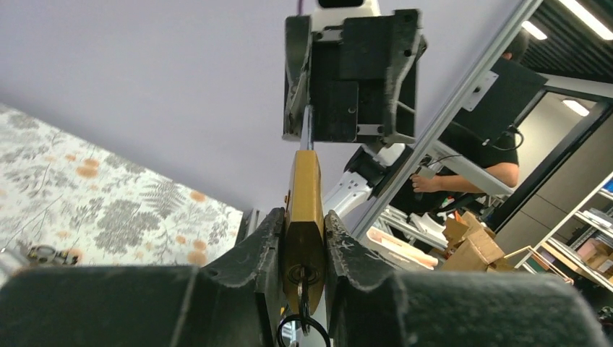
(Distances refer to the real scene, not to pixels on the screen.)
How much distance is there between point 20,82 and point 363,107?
0.852 metres

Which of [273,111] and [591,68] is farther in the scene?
[591,68]

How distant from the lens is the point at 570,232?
3.680m

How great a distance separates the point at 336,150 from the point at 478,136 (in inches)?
16.87

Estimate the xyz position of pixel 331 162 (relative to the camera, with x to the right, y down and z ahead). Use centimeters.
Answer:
(6.2, -3.8, 82.8)

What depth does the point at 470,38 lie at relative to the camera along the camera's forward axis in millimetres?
721

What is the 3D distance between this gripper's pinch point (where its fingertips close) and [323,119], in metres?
0.128

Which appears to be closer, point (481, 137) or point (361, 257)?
point (361, 257)

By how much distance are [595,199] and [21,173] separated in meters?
4.754

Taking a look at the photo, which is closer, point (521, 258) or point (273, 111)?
point (273, 111)

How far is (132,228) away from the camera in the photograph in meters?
0.584

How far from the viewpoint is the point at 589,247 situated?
10.738 feet

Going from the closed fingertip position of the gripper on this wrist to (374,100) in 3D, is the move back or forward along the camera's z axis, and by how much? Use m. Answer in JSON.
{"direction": "forward", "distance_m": 0.107}

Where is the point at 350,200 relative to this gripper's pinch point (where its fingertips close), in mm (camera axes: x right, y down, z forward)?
(82, 26, 442)

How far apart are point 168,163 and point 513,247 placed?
4.864m

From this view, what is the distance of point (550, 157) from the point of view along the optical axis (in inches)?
166.39

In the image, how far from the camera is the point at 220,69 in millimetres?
722

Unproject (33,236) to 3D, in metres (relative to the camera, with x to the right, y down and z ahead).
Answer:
(-0.421, 0.091, 0.472)

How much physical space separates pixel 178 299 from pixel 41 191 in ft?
2.264

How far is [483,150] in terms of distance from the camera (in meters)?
0.931

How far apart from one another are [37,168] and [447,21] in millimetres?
907

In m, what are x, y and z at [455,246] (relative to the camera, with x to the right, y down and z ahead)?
(1.618, 0.768, 3.385)

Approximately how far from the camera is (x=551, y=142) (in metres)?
4.228

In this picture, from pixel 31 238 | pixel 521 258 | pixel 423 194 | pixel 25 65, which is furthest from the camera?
pixel 521 258

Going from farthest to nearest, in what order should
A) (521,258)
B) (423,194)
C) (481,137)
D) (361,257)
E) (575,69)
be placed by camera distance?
1. (575,69)
2. (521,258)
3. (423,194)
4. (481,137)
5. (361,257)

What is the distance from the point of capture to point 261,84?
2.429 feet

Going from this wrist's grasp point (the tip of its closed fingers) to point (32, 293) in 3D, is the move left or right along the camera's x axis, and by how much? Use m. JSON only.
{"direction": "left", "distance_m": 0.027}
